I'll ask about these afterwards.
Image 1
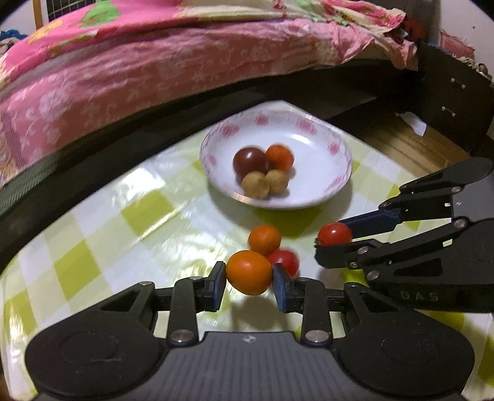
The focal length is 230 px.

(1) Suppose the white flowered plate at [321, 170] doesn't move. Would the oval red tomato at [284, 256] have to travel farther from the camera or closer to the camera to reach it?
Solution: farther
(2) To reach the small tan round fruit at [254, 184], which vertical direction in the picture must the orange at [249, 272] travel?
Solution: up
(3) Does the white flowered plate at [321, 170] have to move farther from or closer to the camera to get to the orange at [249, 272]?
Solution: closer
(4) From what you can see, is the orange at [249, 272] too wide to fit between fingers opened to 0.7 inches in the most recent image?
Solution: yes
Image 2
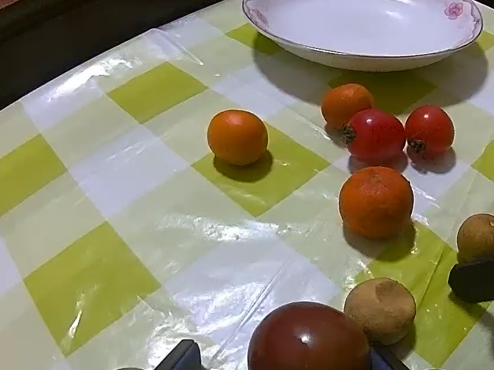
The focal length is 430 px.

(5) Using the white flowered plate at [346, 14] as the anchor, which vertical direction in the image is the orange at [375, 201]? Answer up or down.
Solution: down
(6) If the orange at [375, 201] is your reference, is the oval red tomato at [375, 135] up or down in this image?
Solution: up
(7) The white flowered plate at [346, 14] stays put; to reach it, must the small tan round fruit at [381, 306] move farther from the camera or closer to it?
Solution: farther
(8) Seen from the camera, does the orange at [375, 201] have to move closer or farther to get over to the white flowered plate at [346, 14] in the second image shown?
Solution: farther
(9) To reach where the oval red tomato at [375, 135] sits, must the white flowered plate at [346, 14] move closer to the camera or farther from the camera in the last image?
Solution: closer
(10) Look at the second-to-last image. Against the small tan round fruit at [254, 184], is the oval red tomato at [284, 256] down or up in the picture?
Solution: down
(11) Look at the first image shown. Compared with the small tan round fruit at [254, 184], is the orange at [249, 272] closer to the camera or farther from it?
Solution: closer
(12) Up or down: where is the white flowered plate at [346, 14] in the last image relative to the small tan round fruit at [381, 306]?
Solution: up
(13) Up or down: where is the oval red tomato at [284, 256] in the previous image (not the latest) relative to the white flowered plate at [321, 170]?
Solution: down
